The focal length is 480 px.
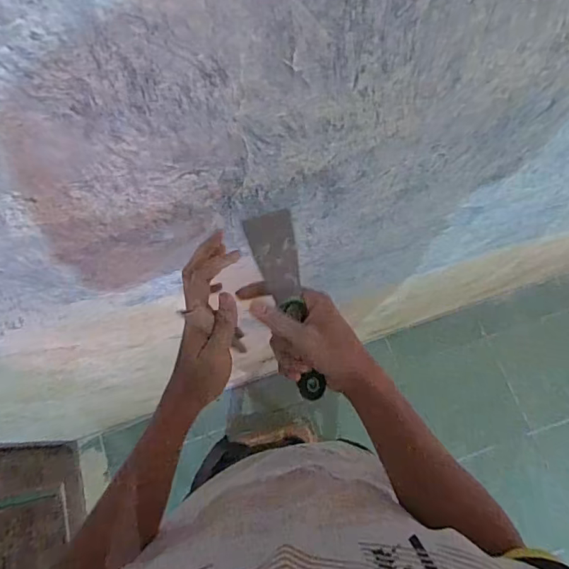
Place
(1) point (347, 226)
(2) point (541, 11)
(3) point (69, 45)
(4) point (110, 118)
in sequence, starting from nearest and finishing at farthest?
(3) point (69, 45) → (4) point (110, 118) → (2) point (541, 11) → (1) point (347, 226)

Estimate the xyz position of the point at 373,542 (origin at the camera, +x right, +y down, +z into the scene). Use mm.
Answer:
(59, 172, 317)

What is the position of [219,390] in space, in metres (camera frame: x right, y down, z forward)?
(-0.063, 0.102, 0.463)

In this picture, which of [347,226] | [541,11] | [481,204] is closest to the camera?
[541,11]

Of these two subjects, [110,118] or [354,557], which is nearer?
[354,557]

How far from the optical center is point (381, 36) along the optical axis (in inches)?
14.26

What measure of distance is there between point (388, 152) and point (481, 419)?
1.720 m

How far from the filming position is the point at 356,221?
2.336 feet

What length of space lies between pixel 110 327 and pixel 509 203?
746 millimetres

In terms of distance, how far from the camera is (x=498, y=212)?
90.9cm

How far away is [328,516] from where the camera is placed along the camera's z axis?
363 mm

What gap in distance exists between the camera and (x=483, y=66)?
44.3 centimetres

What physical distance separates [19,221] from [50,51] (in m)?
0.196

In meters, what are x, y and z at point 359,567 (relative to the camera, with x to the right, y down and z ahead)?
(0.046, 0.171, 0.289)

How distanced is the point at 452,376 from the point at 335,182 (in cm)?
162.5

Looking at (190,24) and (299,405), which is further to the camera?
(299,405)

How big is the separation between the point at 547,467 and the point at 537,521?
203mm

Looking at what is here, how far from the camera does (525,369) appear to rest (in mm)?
1967

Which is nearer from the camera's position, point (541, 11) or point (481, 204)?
point (541, 11)

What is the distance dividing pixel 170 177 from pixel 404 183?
1.058 ft

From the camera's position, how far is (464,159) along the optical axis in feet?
2.056

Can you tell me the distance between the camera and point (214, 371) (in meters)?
0.458

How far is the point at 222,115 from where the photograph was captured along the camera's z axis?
390 mm
